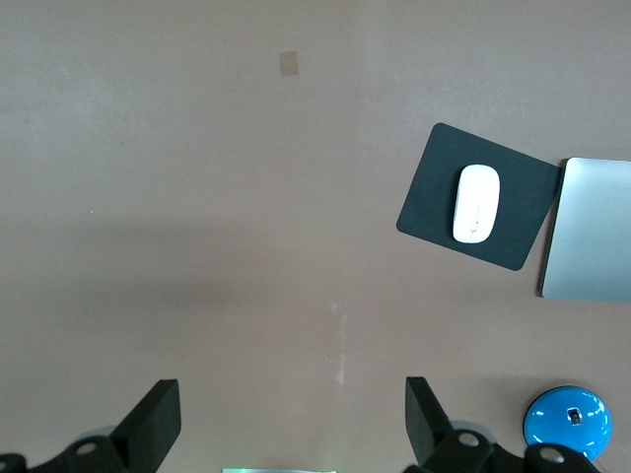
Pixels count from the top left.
camera depth of point x=280, y=350 - 60 cm
camera range to point x=138, y=239 - 55 cm
point x=42, y=368 depth (from camera) - 59 cm
point x=251, y=39 range from camera - 50 cm
